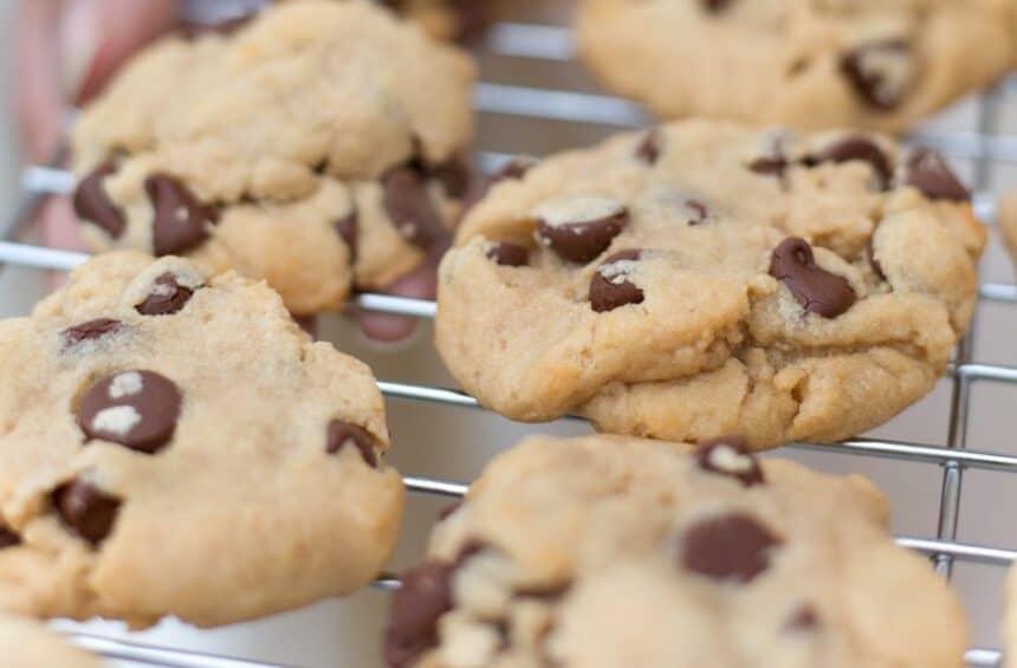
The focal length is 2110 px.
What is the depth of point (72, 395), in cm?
23.7
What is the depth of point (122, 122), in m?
0.285
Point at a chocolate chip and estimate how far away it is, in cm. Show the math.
Position in the image: (131, 410)
Edges: (78, 412), (180, 408)
Size in pixels = sqrt((180 - 78)^2 + (412 - 408)^2) = 102 px
True size ≈ 1.1 cm
Depth = focal length * true size / size in pixels = 2110 * 1.1 / 102 = 22.8 cm
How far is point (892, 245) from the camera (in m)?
0.257
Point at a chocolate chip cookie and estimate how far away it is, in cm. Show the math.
Position in the image: (669, 569)
Edges: (405, 574), (944, 583)
Size in pixels = sqrt((944 - 405)^2 + (583 - 574)^2) = 539 px
True size ≈ 5.5 cm
Depth = focal length * true size / size in pixels = 2110 * 5.5 / 539 = 21.5 cm
